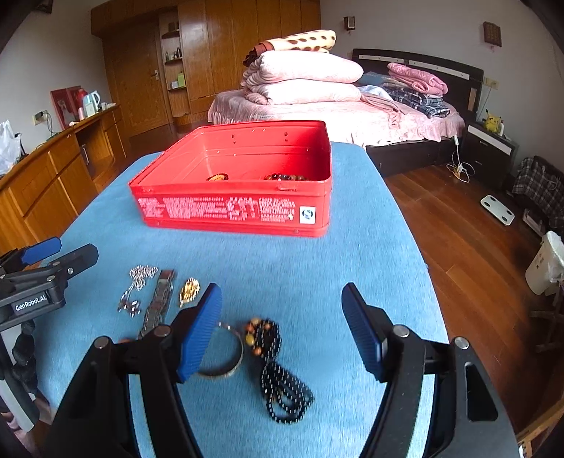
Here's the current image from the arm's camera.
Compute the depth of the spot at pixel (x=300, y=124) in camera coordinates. Roughly 0.366 meters from the viewpoint.
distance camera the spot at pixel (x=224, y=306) It's roughly 0.179 meters from the lens.
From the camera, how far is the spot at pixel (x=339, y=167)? I'd estimate 0.362 meters.
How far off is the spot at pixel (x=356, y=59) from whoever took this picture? 2.340 meters.
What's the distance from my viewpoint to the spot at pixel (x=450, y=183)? 1.314 meters, roughly.
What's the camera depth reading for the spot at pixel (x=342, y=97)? 1.135 meters, roughly.
